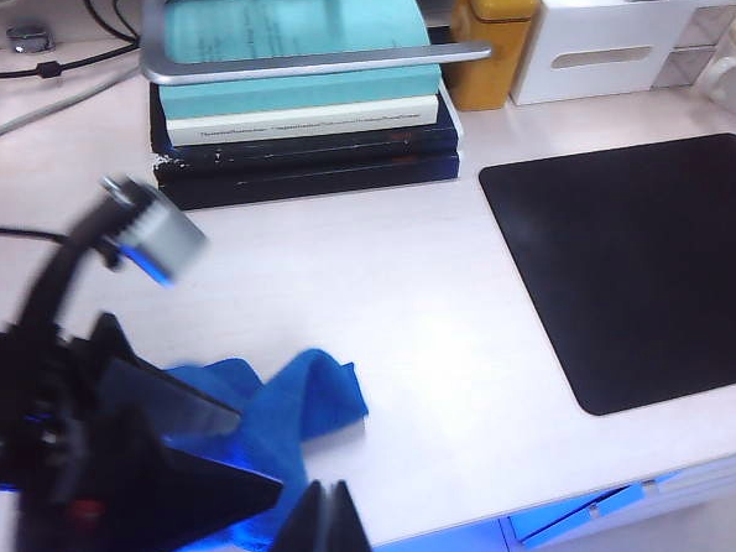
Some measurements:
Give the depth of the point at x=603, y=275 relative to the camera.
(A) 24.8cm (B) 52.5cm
B

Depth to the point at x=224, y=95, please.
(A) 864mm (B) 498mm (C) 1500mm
B

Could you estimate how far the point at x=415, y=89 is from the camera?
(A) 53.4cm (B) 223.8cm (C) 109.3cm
A

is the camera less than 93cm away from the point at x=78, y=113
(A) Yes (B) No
A

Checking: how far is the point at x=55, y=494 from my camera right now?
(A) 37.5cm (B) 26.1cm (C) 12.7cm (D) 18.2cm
D

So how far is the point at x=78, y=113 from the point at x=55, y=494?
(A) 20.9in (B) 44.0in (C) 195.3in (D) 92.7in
A

